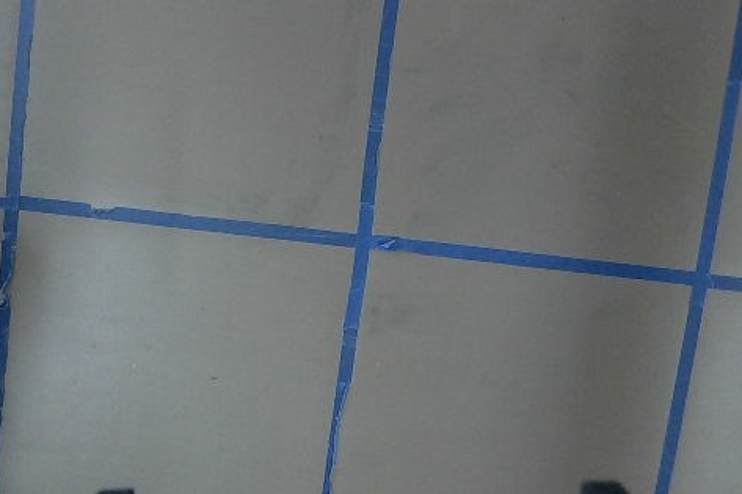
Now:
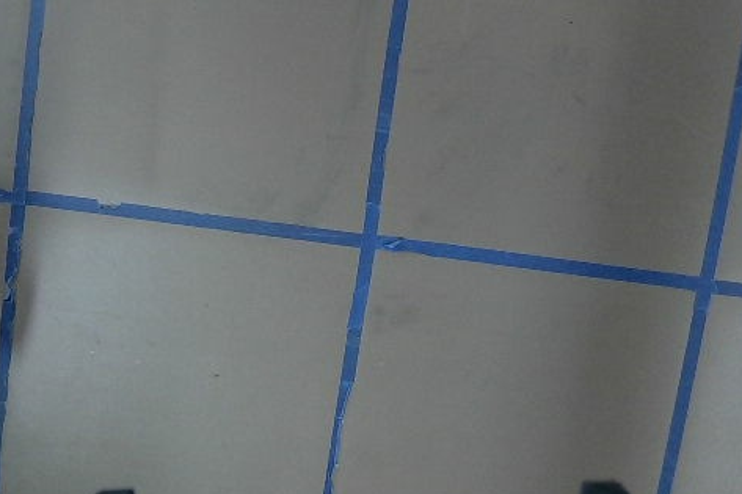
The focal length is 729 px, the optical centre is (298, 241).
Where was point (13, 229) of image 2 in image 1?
[6, 235]
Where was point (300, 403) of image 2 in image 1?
[297, 405]
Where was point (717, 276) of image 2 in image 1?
[712, 271]
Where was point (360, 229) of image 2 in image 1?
[354, 229]
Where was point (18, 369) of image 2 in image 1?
[13, 375]
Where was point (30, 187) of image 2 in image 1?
[23, 192]
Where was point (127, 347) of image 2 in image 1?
[123, 351]
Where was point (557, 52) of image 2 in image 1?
[549, 49]
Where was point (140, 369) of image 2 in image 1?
[136, 373]
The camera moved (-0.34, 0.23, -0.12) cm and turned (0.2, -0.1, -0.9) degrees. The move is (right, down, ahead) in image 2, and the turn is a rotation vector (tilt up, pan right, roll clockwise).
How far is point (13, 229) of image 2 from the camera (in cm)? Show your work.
In image 1: (6, 235)
Lens distortion: small
Without the rotation = (6, 235) rotated by (-0.2, 0.1, 0.9) degrees = (8, 233)
Parallax in x = 8 - 13 = -5 px, too small to triangulate
Depth ≈ 50.6 cm
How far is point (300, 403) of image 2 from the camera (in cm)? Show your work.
In image 1: (297, 405)
Lens distortion: small
Without the rotation = (297, 405) rotated by (-0.2, 0.1, 0.9) degrees = (296, 408)
Parallax in y = 408 - 403 = 5 px, too small to triangulate
Depth ≈ 51.9 cm
